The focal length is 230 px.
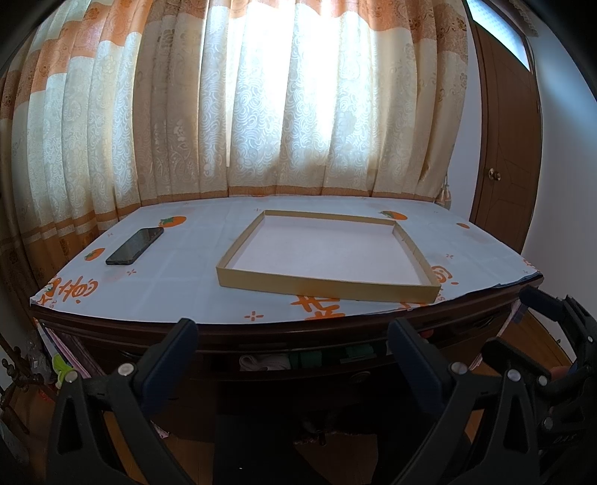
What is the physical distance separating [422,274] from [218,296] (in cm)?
30.5

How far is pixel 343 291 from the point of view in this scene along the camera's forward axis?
0.283 metres

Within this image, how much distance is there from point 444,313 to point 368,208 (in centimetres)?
45.3

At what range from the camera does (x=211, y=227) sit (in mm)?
513

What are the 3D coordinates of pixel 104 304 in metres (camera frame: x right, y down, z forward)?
(-0.280, 0.076, 0.249)

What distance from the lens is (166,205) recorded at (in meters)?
0.692

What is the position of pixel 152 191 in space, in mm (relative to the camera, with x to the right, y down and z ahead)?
(-494, -220, 677)

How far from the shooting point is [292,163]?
2.306 ft

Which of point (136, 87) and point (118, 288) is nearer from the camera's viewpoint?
point (118, 288)

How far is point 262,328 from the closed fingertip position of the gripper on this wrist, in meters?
0.132

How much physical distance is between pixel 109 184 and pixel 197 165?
349 mm

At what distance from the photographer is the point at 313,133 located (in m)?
0.652

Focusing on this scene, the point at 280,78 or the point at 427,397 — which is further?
the point at 280,78

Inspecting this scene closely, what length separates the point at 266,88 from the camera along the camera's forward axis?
554 mm

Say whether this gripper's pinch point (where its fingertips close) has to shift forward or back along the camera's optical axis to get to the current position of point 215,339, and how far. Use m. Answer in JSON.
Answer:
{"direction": "forward", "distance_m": 0.108}

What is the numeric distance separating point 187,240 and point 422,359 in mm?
466

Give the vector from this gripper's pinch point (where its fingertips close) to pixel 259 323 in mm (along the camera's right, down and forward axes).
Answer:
(-36, 45, 121)

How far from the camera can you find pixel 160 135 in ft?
1.875

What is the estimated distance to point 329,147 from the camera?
2.229 ft

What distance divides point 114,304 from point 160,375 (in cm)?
28.2

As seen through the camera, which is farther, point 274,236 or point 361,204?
point 361,204

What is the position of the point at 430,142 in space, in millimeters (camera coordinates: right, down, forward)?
(529, -425, 678)

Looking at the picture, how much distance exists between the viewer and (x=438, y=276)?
328 mm

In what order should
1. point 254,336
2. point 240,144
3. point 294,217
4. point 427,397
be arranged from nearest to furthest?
point 427,397 → point 254,336 → point 294,217 → point 240,144

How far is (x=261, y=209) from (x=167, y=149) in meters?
0.387

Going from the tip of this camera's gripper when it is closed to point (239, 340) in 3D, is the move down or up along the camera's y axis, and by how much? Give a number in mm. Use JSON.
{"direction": "down", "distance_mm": 64}

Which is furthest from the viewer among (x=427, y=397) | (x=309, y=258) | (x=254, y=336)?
(x=309, y=258)
